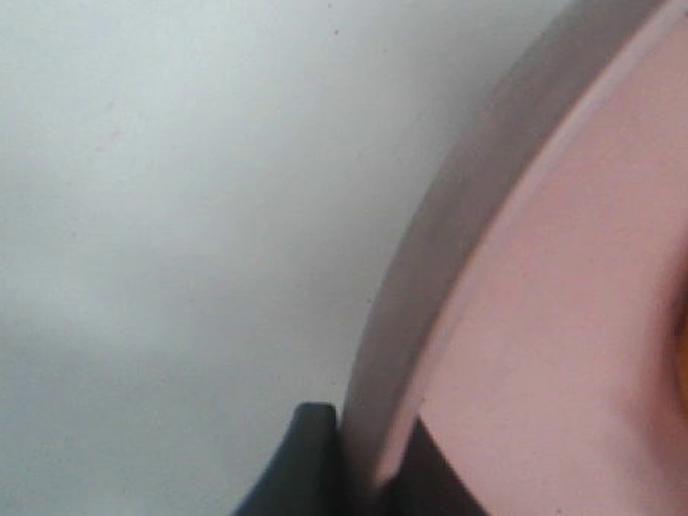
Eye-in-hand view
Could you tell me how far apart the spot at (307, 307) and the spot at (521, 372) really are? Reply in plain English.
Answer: Best guess: 76 millimeters.
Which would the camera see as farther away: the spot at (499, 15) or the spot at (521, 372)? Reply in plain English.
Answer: The spot at (499, 15) is the farther one.
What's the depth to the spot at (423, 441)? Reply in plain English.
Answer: Depth: 103 millimeters.
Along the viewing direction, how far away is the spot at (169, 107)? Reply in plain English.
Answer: Roughly 161 millimeters from the viewpoint.
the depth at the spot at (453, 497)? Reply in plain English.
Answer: Maybe 89 millimeters.
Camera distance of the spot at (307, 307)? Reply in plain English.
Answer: Roughly 195 millimeters.
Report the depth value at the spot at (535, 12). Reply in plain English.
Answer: About 199 millimeters.
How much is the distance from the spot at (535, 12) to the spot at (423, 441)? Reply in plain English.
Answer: Somewhere around 138 millimeters.
